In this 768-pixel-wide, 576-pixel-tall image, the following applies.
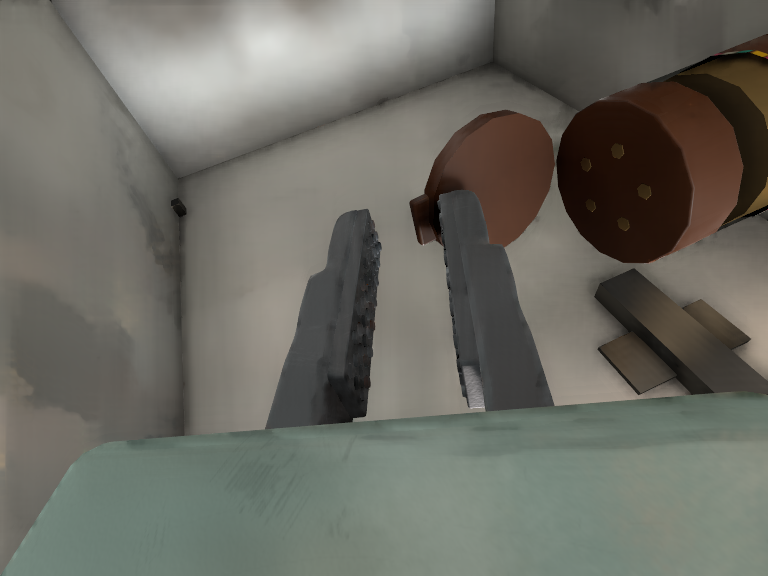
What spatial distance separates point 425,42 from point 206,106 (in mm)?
162

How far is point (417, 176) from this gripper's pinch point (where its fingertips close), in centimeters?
10.6

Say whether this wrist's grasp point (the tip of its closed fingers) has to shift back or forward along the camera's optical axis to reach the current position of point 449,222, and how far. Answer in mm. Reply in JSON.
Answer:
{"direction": "back", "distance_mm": 33}

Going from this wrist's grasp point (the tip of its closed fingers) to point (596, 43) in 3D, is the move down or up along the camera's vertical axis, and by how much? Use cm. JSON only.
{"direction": "up", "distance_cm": 10.3}

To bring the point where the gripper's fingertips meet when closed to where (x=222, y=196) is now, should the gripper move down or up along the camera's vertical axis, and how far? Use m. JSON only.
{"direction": "up", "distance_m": 0.029}

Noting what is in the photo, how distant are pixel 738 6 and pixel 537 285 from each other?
0.423 feet

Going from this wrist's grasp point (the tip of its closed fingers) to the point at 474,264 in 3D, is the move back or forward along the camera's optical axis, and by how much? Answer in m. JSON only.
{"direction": "back", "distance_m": 0.049}

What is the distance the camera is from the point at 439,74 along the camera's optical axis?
0.30m

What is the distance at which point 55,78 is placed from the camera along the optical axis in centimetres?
16.8

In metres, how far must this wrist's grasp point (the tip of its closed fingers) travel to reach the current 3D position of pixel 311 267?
0.09

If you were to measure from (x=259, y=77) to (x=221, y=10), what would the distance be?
0.04 metres

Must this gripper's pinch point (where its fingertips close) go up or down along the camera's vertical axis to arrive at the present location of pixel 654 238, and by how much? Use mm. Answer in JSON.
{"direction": "down", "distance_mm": 20}

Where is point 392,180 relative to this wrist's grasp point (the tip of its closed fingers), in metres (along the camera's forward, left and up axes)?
(0.101, 0.003, 0.033)

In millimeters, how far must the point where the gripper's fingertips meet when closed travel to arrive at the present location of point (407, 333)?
62

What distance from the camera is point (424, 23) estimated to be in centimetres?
26.7

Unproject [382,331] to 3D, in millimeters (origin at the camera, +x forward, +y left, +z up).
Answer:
(166, 1, -19)

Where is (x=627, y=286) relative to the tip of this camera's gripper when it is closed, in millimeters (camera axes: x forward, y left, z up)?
(17, -87, -32)

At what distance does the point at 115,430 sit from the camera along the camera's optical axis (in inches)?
4.58

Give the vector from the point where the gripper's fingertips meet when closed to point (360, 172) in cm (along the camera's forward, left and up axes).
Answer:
(11.2, 2.3, 4.1)

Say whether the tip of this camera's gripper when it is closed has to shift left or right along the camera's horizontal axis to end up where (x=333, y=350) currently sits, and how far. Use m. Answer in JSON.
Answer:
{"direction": "left", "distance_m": 0.018}
